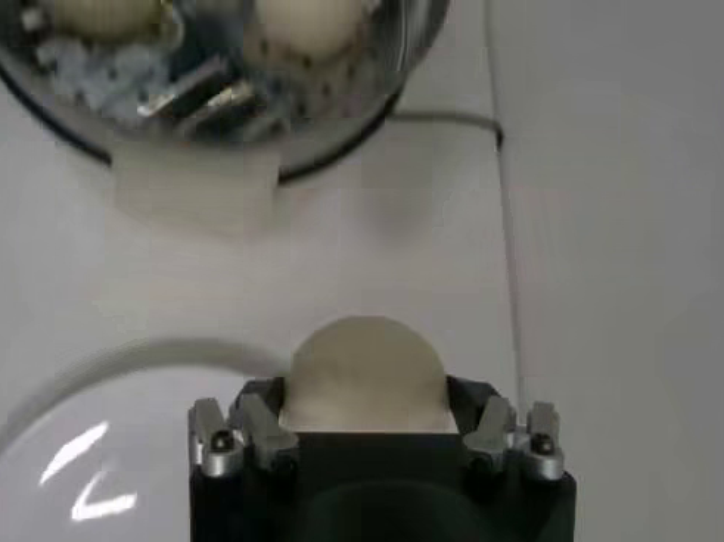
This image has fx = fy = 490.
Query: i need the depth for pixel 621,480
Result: Approximately 37.8 cm
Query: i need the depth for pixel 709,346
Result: Approximately 32.0 cm
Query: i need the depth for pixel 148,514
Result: Approximately 38.0 cm
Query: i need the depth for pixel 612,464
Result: Approximately 38.6 cm
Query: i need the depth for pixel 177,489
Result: Approximately 38.9 cm
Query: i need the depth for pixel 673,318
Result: Approximately 34.5 cm
